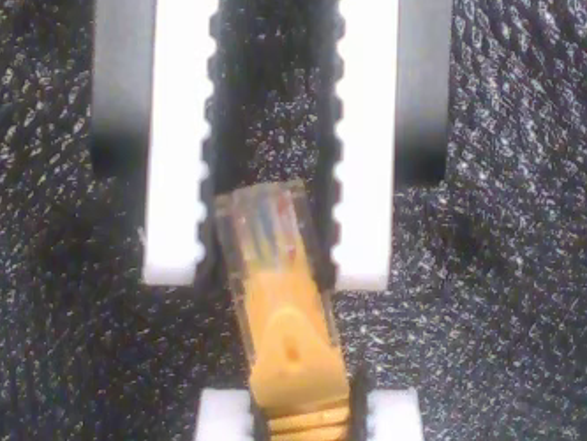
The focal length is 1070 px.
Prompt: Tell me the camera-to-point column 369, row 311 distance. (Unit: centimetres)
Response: 43.4 cm

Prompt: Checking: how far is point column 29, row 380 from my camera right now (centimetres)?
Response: 42.6 cm

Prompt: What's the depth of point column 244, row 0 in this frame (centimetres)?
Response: 45.2 cm

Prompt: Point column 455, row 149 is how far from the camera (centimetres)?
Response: 44.7 cm

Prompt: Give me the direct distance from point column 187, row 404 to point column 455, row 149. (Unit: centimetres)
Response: 15.1 cm

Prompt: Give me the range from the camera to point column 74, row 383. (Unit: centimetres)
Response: 42.6 cm

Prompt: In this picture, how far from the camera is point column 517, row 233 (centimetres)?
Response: 44.1 cm

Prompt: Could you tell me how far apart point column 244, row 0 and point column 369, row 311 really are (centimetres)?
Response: 14.1 cm

